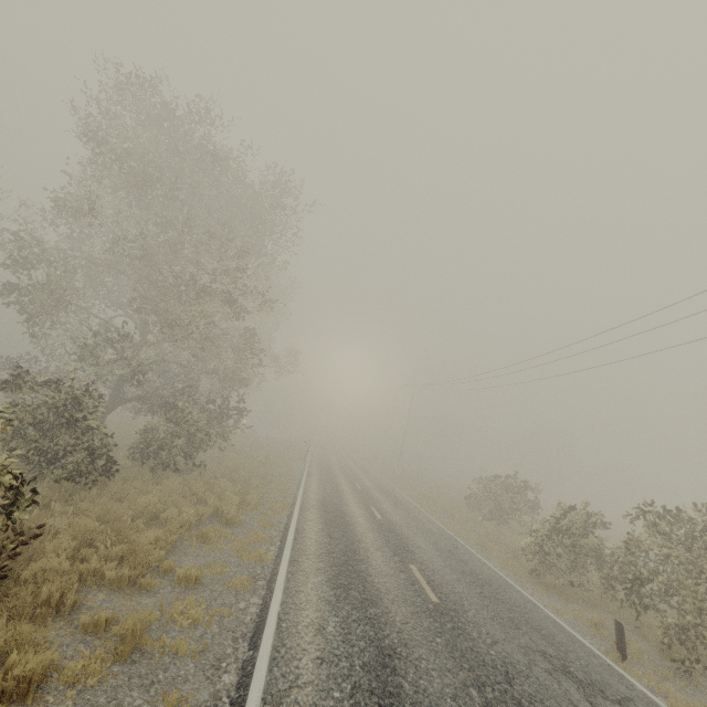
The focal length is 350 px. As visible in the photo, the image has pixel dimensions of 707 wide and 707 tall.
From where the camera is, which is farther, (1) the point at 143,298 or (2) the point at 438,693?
(1) the point at 143,298

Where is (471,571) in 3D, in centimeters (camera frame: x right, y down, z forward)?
(374, 694, 1125)

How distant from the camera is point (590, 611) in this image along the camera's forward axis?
10.8 metres

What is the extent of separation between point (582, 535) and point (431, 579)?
6412mm

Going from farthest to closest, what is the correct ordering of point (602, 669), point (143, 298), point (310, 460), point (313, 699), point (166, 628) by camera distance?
point (310, 460)
point (143, 298)
point (602, 669)
point (166, 628)
point (313, 699)

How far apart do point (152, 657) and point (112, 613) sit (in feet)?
3.19

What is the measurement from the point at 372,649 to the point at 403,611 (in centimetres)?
176

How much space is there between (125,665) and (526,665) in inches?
260

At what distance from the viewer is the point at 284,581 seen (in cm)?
774

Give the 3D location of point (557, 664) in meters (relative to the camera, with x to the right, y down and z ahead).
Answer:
(3.91, 5.97, 6.78)

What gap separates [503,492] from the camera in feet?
68.8

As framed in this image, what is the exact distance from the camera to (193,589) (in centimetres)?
690

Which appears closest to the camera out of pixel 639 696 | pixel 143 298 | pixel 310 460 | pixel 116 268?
pixel 639 696

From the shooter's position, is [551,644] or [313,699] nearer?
[313,699]

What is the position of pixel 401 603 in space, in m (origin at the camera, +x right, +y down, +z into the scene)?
(1.05, 5.48, 7.74)

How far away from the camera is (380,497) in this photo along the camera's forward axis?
832 inches

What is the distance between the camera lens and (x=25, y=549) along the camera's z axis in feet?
21.7

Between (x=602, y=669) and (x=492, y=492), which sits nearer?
(x=602, y=669)

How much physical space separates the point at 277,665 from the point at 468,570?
8.22 m

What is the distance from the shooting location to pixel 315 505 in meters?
15.5
